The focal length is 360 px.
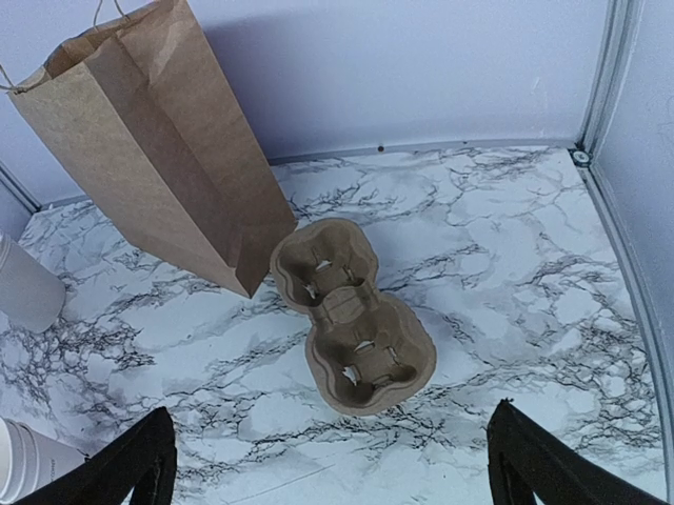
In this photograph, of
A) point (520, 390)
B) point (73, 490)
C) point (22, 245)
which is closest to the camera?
point (73, 490)

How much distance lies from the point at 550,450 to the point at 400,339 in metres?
0.257

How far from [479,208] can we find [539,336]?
0.575 ft

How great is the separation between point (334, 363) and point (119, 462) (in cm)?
26.9

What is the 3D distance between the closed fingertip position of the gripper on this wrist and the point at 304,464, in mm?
251

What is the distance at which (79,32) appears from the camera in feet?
1.279

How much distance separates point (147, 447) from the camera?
0.249 feet

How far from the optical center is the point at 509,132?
49.5 centimetres

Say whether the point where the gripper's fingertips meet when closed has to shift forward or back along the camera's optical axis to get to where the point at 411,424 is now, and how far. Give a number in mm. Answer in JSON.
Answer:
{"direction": "forward", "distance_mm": 205}

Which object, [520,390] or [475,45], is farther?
[475,45]

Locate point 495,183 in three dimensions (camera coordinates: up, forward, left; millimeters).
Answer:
(87, 442, -221)

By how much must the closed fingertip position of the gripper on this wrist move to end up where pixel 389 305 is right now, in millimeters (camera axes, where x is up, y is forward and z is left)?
(0, 238, -55)

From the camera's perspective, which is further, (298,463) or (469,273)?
(469,273)

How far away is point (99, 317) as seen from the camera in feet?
1.475

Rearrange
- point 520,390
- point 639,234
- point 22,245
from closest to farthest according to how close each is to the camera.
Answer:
point 520,390 → point 639,234 → point 22,245

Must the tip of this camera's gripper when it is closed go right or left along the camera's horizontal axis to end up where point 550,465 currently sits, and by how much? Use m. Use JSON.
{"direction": "right", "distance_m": 0.048}

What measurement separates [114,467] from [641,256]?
52.3cm

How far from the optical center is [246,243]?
0.386 m

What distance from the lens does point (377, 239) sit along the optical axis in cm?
42.9

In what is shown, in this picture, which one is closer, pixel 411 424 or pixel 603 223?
pixel 411 424

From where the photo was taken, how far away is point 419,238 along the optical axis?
0.417 meters

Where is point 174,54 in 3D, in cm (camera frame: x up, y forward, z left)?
(14.8, 23.2, 11.7)

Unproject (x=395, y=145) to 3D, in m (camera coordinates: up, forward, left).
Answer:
(0.161, 0.544, -0.104)

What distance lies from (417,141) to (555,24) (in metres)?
0.275

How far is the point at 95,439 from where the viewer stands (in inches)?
13.38

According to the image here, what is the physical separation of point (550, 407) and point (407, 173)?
0.342 m

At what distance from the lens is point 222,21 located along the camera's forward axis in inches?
15.63
